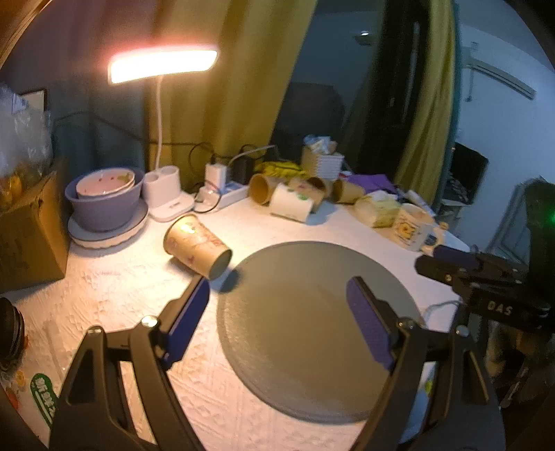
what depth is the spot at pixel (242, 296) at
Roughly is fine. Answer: 27 cm
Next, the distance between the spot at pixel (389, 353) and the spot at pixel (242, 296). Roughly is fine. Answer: 23 cm
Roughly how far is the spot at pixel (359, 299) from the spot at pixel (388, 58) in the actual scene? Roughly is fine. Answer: 138 cm
